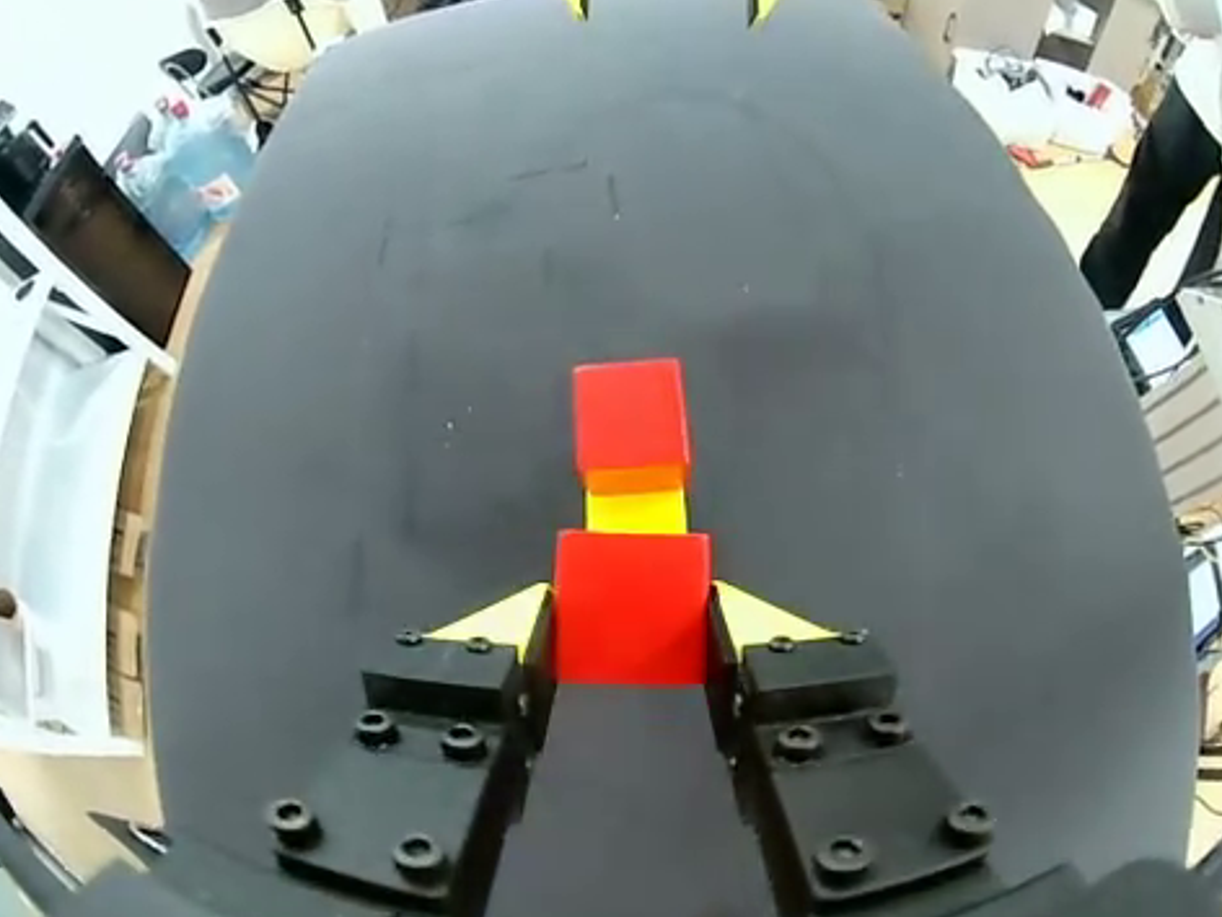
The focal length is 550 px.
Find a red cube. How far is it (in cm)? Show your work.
Location: (630, 405)
Endpoints: (626, 364), (636, 491)
Size in pixels = √((636 - 626)² + (491 - 364)²) = 127 px
Real size ≈ 3.6 cm
Depth = focal length × real size / size in pixels = 550 × 3.6 / 127 = 15.6 cm
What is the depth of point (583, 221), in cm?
33.8
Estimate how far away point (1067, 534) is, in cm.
22.4
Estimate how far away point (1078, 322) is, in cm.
28.2
